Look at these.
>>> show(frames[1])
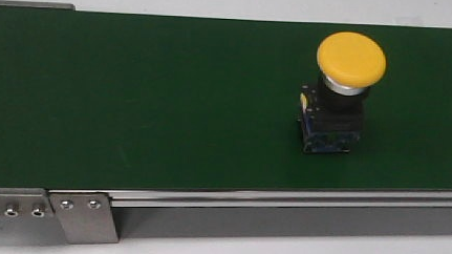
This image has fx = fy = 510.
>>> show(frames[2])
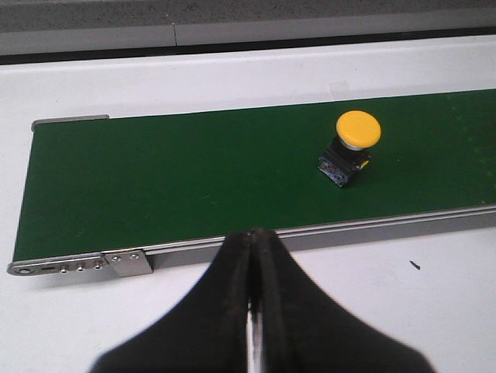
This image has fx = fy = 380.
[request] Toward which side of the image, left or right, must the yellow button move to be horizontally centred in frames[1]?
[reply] Left.
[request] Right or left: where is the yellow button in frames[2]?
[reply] Right.
